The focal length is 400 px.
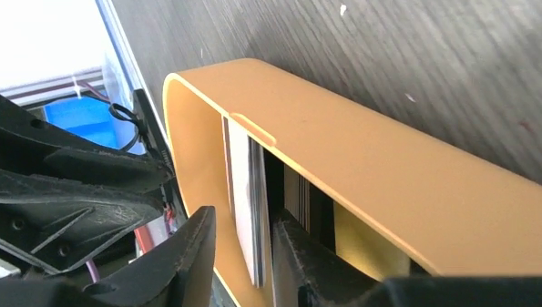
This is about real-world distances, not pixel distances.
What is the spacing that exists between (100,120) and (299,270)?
0.663 metres

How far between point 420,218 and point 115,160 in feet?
0.575

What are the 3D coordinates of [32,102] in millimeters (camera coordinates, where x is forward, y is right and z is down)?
(663, -416, -89)

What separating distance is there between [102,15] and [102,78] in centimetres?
21.3

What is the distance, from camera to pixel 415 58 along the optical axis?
0.354 ft

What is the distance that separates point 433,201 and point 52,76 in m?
0.733

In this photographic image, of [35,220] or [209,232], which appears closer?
[209,232]

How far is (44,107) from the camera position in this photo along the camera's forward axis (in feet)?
2.213

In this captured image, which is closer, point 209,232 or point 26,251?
point 209,232

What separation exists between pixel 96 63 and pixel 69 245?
1.815 ft

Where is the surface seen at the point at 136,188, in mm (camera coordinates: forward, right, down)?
(217, -76, 19)

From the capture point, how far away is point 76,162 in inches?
8.32

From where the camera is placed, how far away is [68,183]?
19.5 centimetres

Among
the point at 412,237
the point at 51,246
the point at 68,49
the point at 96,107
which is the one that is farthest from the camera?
the point at 96,107

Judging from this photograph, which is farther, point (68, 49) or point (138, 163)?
point (68, 49)

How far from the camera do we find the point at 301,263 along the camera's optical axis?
0.087 meters

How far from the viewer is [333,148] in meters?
0.101

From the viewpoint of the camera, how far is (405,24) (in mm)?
108

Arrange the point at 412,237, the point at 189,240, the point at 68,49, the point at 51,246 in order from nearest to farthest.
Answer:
the point at 412,237 < the point at 189,240 < the point at 51,246 < the point at 68,49

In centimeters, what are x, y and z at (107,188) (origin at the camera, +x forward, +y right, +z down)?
(19.7, -8.4, 1.8)

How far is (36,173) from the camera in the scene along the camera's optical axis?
8.50 inches

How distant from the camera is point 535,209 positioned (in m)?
0.078

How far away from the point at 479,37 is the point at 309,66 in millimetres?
69
